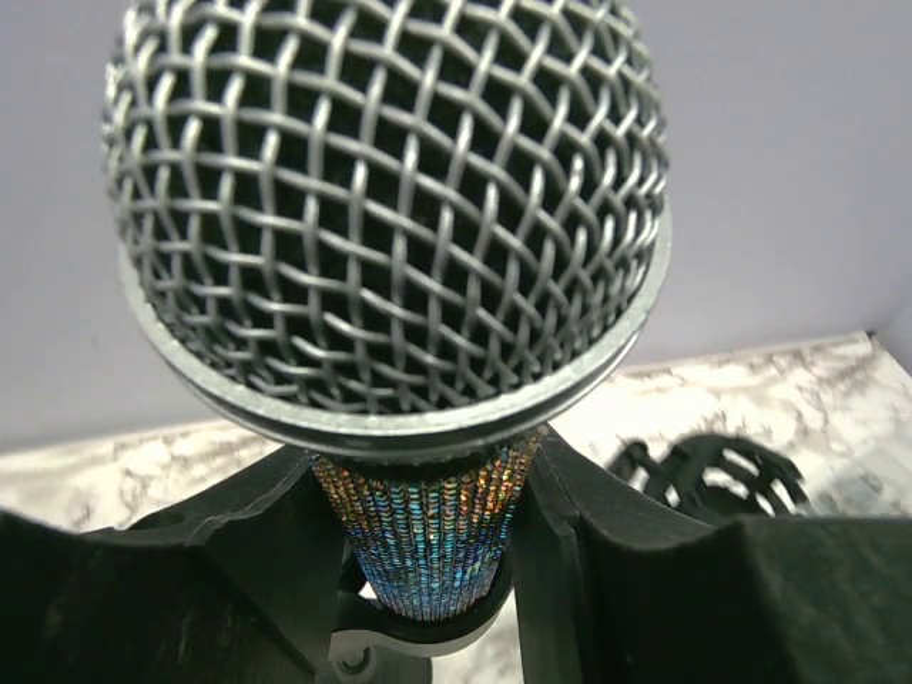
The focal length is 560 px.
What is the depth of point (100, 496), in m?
0.492
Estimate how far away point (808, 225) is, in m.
0.578
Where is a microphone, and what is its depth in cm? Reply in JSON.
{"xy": [391, 213], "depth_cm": 5.3}
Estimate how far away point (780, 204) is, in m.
0.540
